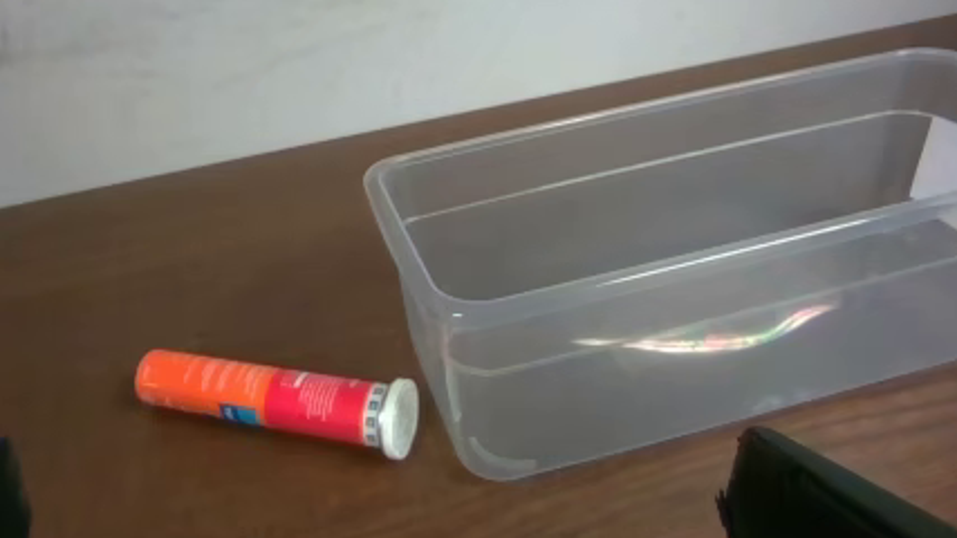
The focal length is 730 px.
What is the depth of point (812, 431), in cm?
30.4
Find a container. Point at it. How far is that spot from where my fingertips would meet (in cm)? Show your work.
Where the fingertips would meet: pixel (375, 472), depth ≈ 9.5 cm
Container: pixel (691, 258), depth ≈ 26.5 cm
Ahead = object depth − fingertip depth = 26.5 − 9.5 = 17.0 cm
Right of the fingertips ≈ 11.4 cm
Down from the fingertips ≈ -1.8 cm
Straight-line distance = √(ahead² + right² + down²) = √(17.0² + 11.4² + (-1.8)²) = 20.5 cm
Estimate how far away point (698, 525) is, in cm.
27.4
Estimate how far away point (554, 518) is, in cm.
28.5
